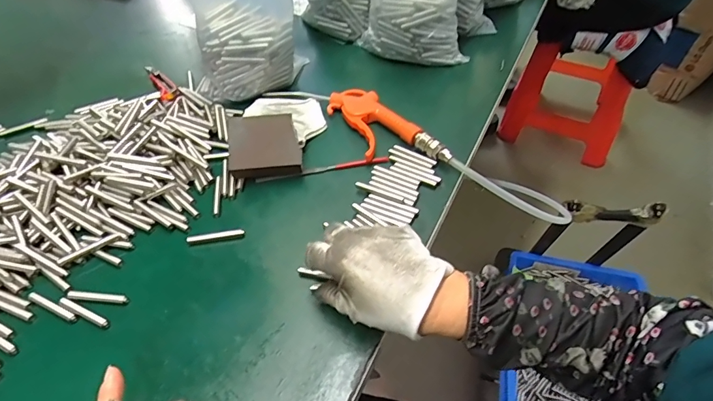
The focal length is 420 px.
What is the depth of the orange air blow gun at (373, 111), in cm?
53.0
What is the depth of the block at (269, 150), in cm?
50.0
